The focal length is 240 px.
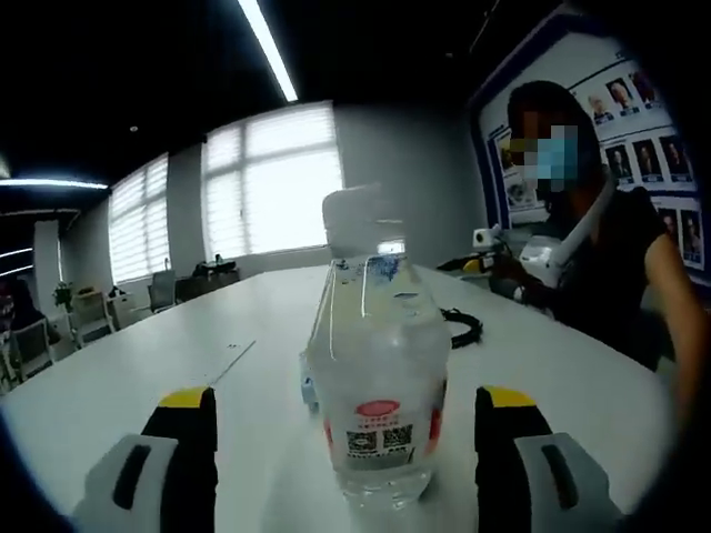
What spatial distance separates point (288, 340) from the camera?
40.8cm

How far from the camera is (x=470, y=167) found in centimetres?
222.1

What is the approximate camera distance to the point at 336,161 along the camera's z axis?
2.28 metres

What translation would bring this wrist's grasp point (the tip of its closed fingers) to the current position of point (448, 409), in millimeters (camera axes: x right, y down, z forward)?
(94, 70, 62)

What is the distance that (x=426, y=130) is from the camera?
2.18 m

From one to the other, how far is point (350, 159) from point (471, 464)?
8.518 feet

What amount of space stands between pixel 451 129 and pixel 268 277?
8.406 feet

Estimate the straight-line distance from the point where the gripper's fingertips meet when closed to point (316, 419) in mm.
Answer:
115

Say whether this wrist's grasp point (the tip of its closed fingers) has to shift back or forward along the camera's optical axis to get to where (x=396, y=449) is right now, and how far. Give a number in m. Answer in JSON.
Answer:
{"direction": "back", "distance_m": 0.045}

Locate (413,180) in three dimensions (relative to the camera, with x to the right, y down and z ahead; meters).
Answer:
(0.666, -1.082, 2.281)

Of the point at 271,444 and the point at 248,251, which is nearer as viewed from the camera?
the point at 271,444

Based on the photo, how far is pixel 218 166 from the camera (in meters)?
2.31

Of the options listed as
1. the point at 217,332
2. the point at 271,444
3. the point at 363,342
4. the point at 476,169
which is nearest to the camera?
the point at 363,342

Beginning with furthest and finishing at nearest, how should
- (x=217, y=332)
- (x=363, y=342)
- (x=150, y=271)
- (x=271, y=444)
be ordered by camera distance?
(x=150, y=271), (x=217, y=332), (x=271, y=444), (x=363, y=342)

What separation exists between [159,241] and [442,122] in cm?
402.5

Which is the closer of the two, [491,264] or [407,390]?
[407,390]

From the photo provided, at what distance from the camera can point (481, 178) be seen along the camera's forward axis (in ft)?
7.25

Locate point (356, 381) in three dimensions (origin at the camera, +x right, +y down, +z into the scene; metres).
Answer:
(0.002, 0.034, 0.076)

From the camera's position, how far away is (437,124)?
85.00 inches

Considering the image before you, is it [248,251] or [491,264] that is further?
[248,251]

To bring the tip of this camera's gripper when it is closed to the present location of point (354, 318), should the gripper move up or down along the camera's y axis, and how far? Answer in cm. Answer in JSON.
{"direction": "up", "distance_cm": 3.8}

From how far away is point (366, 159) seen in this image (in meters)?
2.27

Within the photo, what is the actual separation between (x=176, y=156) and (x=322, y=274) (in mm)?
3030

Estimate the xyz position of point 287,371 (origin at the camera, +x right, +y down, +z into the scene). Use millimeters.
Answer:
(-88, 122, 298)

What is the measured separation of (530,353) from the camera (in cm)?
23.6

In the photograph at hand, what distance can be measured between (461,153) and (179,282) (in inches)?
135.42

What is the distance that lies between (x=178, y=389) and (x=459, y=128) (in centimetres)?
315.7
